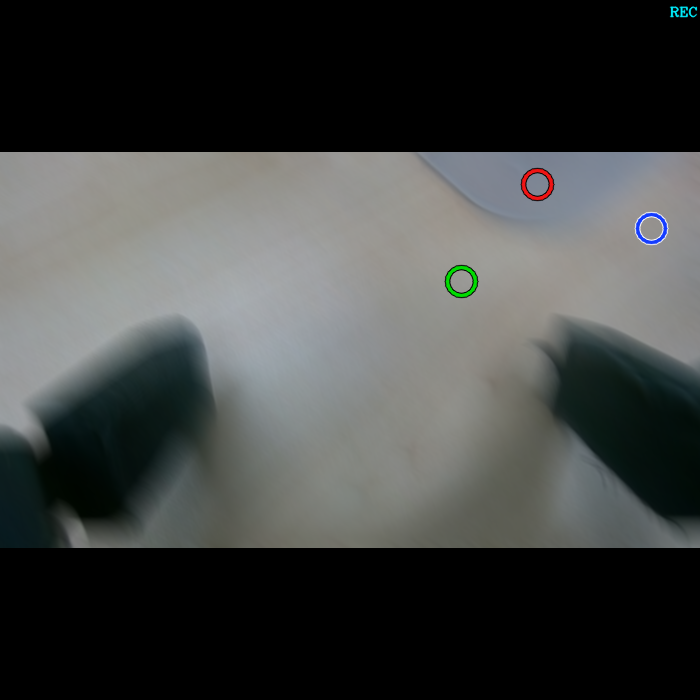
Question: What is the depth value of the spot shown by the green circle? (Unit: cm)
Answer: 11.4cm.

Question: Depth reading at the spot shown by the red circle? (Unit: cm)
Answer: 12.8cm.

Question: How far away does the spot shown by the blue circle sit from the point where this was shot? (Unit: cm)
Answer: 12.3cm.

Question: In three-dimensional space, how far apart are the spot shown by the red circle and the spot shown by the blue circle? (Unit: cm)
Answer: 4.1cm.

